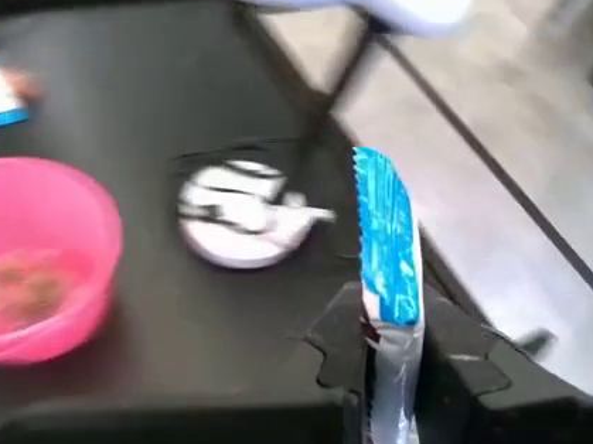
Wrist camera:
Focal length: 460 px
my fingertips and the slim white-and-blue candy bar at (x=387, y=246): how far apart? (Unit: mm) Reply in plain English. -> The slim white-and-blue candy bar at (x=387, y=246) is 34 mm away.
